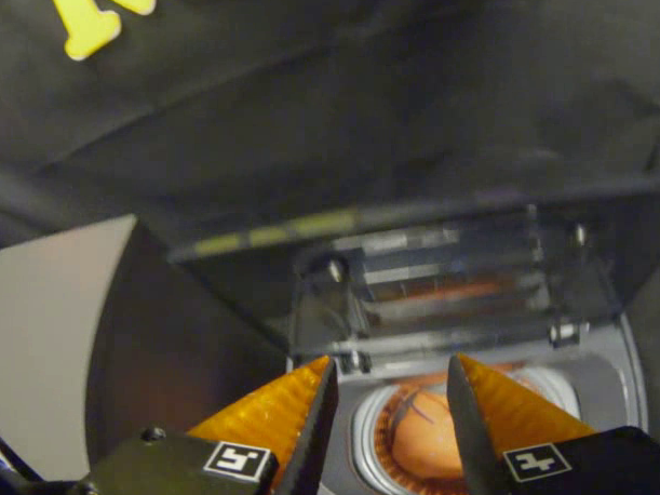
distance from camera to the small top-loading washing machine at column 614, row 390 - 0.236 meters
the spot at column 628, row 407 z distance from camera - 0.217 meters
sensor-to-spot at column 619, row 397 distance - 0.229 meters
